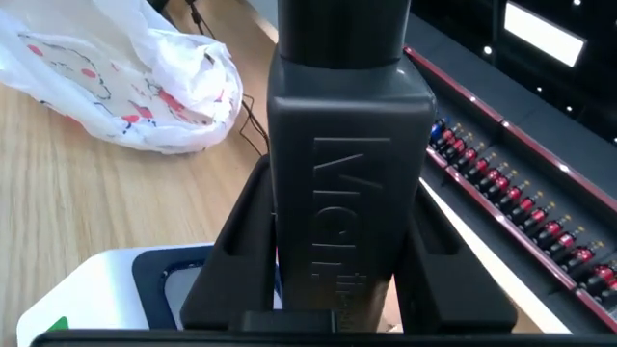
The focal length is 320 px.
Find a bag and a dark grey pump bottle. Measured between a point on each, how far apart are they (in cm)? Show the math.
Bag: at (140, 78), depth: about 41.0 cm
Dark grey pump bottle: at (352, 97), depth: about 6.3 cm
Gap across the image: about 25.2 cm
Depth gap = 41.0 - 6.3 = 34.7 cm
Total distance = sqrt(gap across the image^2 + depth gap^2) = sqrt(25.2^2 + 34.7^2) = 42.9 cm
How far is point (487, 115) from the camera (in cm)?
195.4
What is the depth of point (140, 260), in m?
0.138
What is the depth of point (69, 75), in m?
0.303
